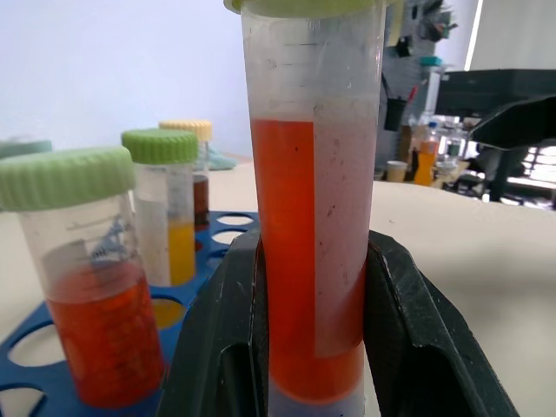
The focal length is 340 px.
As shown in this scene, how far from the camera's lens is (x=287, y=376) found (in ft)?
0.28

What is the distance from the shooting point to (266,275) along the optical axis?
0.08 meters

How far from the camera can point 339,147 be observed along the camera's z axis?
6.6 cm

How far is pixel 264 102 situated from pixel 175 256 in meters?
0.12

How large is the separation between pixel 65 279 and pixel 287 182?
0.233 feet

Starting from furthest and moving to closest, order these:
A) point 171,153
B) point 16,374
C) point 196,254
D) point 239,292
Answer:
point 196,254 > point 171,153 > point 16,374 > point 239,292

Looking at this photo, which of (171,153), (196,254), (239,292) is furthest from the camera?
(196,254)

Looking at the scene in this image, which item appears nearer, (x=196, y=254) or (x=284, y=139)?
(x=284, y=139)

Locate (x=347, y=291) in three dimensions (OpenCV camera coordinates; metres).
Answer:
(0.015, 0.018, 0.075)

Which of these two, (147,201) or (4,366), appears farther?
(147,201)

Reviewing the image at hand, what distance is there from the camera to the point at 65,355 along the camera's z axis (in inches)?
4.08

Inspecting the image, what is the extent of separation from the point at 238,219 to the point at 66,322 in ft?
0.62

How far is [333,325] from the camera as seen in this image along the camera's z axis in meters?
0.08

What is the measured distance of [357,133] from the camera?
6.7cm

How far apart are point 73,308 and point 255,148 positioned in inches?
2.84

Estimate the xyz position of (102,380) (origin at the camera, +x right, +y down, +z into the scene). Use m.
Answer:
(-0.054, 0.052, 0.103)

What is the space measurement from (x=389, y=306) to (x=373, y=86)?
43 millimetres

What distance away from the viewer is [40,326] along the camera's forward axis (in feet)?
0.46

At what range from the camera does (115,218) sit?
0.09m

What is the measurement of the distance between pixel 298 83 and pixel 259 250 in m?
0.04

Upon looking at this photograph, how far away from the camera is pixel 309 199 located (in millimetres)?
69

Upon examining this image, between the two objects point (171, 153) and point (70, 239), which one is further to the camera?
point (171, 153)

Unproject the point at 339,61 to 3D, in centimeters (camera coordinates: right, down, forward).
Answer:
(1.1, -2.7, 6.2)
